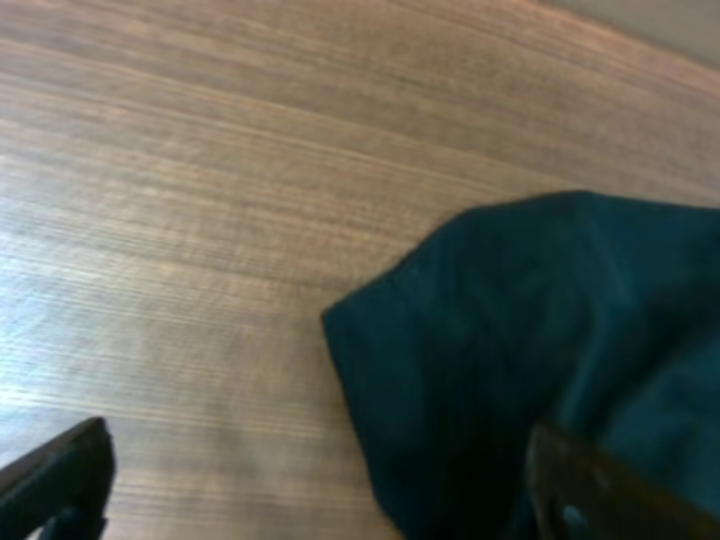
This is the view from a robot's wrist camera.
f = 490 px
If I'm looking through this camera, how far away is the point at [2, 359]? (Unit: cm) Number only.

15.0

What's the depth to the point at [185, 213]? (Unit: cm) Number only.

18.0

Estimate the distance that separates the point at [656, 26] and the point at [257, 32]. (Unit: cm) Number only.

21.3

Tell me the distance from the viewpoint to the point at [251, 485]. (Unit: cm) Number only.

16.4

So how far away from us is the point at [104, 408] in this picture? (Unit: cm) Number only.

15.6

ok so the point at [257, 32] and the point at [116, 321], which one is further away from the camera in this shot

point at [257, 32]

